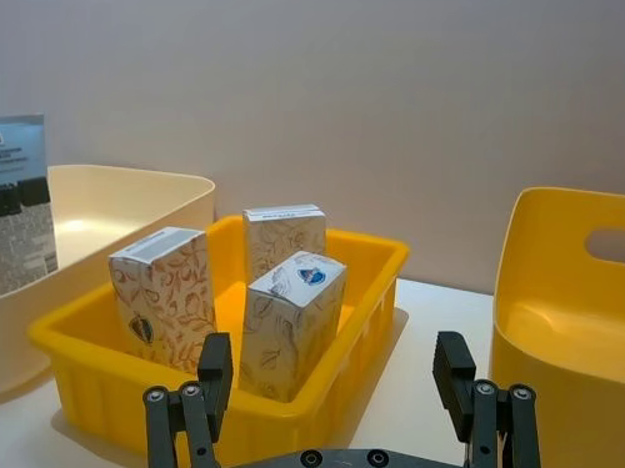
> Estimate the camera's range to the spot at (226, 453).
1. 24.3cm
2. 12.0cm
1
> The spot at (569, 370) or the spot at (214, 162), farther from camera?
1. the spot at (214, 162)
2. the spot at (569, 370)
1
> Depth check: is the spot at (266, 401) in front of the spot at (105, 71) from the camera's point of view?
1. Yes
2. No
1
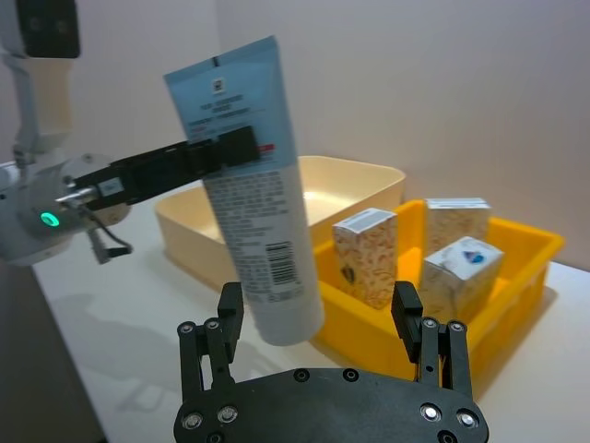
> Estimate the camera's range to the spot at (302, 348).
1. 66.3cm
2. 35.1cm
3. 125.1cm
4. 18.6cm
2
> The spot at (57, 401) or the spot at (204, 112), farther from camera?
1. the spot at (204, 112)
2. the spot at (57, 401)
2
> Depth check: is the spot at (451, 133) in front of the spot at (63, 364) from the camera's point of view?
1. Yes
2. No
1
